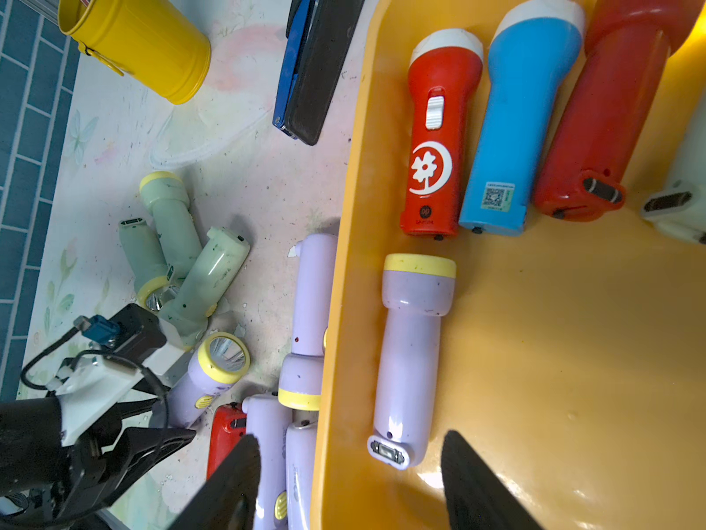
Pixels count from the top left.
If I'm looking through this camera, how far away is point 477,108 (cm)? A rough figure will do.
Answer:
21 cm
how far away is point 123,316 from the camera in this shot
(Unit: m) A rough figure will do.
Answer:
0.19 m
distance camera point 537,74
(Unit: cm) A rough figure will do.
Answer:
18 cm
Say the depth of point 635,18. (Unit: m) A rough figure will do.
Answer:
0.16 m
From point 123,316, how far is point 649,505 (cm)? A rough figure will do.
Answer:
32 cm
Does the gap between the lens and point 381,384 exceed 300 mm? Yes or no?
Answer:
no
